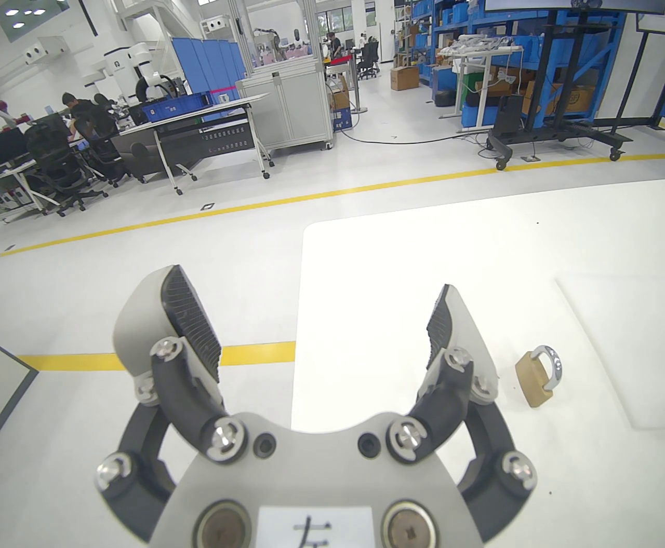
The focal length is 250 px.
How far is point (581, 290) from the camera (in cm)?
30.4
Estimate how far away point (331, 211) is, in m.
1.853
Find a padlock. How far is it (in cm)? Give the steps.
Pixel: (536, 385)
Edge pixels: (529, 352), (551, 396)
Size in the image = sqrt((551 - 529)^2 + (396 - 352)^2) = 49 px
Real size: about 4.2 cm
Depth = focal length * real size / size in the image = 250 * 4.2 / 49 = 21.4 cm
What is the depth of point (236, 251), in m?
1.682
